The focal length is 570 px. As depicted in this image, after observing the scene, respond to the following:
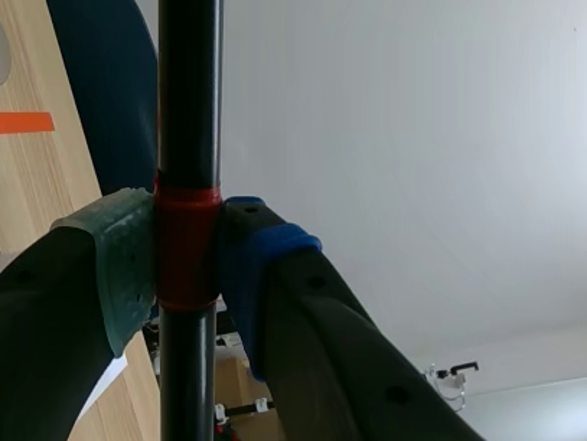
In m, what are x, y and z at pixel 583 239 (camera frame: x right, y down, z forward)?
(1.040, 0.068, 2.130)

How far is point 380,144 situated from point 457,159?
257 mm

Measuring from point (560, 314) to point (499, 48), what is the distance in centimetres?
146.7

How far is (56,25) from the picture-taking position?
650 mm

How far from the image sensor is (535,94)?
161.3cm

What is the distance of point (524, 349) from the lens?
2.63 m

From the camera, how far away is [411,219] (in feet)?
6.50

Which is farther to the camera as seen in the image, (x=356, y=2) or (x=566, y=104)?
(x=566, y=104)

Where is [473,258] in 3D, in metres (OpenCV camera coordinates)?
(0.665, 0.140, 2.174)

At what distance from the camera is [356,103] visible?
1590 millimetres

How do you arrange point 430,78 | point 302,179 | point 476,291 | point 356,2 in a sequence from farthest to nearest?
1. point 476,291
2. point 302,179
3. point 430,78
4. point 356,2

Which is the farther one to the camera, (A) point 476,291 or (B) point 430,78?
(A) point 476,291

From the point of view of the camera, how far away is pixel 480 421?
100.05 inches

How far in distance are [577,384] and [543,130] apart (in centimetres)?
133.3

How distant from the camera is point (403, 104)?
63.10 inches

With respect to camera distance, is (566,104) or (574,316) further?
(574,316)

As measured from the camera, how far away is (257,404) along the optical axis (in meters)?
1.91

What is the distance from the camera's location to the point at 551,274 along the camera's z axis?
7.513 feet

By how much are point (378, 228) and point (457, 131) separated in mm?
462

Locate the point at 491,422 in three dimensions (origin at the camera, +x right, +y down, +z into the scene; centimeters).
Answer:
(84.1, 86.8, 252.9)

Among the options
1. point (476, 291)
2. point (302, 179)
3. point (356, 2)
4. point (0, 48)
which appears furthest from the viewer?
point (476, 291)

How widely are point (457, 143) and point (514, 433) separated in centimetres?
143.2

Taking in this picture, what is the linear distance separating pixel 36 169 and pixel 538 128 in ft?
5.08
